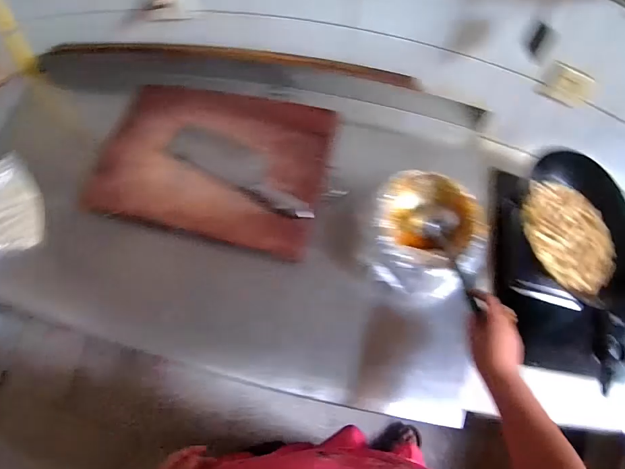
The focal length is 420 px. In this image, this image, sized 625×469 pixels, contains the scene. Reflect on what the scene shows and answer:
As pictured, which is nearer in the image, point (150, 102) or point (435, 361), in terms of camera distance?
point (435, 361)

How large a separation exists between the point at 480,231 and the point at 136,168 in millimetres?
626

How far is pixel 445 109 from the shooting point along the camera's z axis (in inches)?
31.12

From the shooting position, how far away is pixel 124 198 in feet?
2.395

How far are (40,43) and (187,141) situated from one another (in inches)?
19.94

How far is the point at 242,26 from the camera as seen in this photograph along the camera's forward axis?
723mm

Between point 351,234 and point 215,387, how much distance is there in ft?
2.536

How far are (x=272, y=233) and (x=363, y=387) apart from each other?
0.966ft

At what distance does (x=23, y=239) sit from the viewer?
65.4 centimetres

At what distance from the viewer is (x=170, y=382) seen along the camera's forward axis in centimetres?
118.5

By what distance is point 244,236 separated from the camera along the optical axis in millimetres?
688

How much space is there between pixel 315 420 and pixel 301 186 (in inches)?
32.88

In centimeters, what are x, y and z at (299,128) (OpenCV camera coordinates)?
(-2.2, -20.0, 76.7)

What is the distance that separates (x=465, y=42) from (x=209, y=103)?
0.519 metres

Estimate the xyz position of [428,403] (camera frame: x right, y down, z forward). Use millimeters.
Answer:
(199, 271, 626)

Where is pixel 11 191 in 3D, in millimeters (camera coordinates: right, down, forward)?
(-602, -100, 677)

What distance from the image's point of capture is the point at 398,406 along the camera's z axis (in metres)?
0.626

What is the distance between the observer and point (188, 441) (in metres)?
1.209

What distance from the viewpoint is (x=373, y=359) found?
25.52 inches
